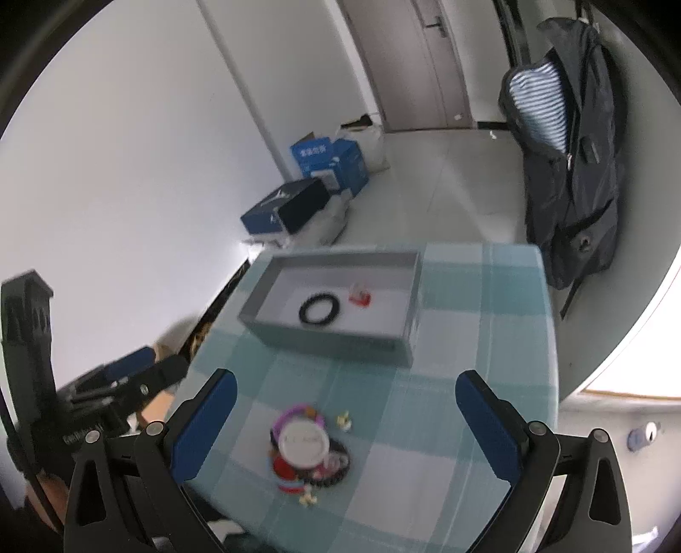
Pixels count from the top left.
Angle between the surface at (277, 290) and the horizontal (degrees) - 84°
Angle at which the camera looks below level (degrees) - 41°
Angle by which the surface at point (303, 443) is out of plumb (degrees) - 65°
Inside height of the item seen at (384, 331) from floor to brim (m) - 0.060 m
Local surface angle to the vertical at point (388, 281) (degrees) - 5°
